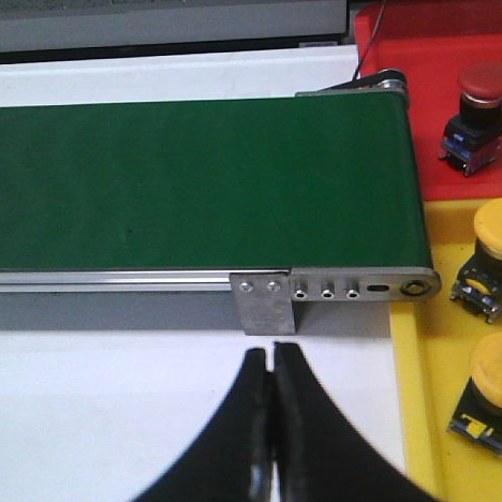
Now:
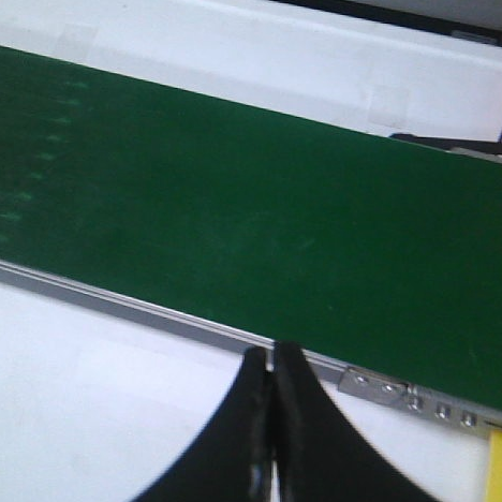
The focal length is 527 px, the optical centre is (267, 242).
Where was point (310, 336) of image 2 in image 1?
[189, 255]
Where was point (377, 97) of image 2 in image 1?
hidden
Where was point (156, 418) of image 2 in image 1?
[65, 408]
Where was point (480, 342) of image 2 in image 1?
[347, 221]
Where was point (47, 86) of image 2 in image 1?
out of view
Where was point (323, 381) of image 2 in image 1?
[233, 331]
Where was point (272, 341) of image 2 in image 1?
[153, 268]
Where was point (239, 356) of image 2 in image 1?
[146, 331]
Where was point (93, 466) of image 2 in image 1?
[1, 471]
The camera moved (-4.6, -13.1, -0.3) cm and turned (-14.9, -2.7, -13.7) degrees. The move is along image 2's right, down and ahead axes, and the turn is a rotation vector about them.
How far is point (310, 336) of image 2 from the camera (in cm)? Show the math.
Match in image 1: (189, 255)
Lens distortion: small
Corrected for the turn = (189, 255) rotated by (14.9, 2.7, 13.7) degrees = (228, 101)
Disparity in y = 101 - 336 = -235 px
Pixels from centre = 101 - 242 = -141 px
Depth = (focal length × move down - pixels from centre × move ahead) / disparity = (527 × (-13.1) - (-141) × (-0.3)) / (-235) = (-6903.7 - 42.3) / (-235) = -6946 / (-235) = 29.6 cm
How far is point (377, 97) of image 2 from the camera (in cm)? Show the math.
Match in image 1: hidden, so can't triangulate
Depth ≈ 44.6 cm
